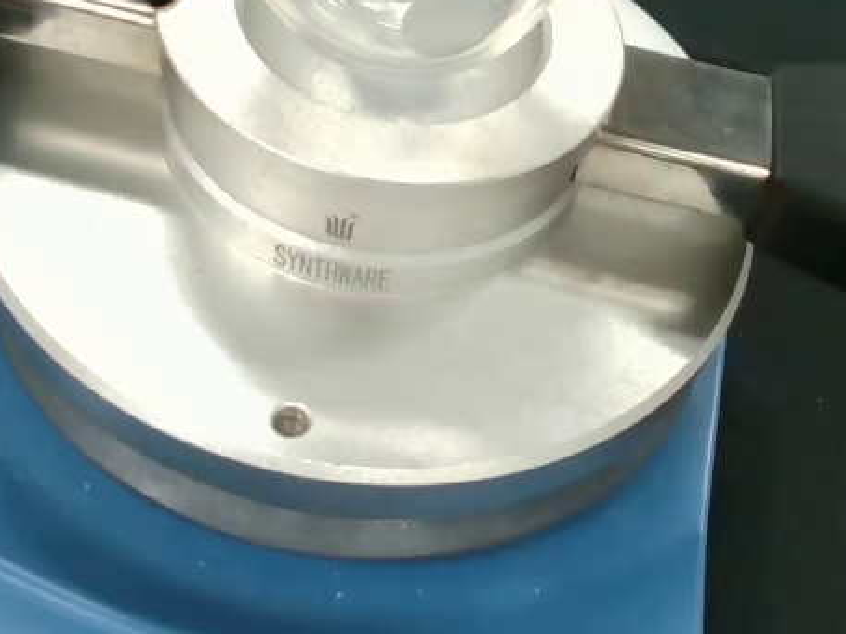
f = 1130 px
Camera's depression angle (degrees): 54
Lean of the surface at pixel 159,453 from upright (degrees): 8
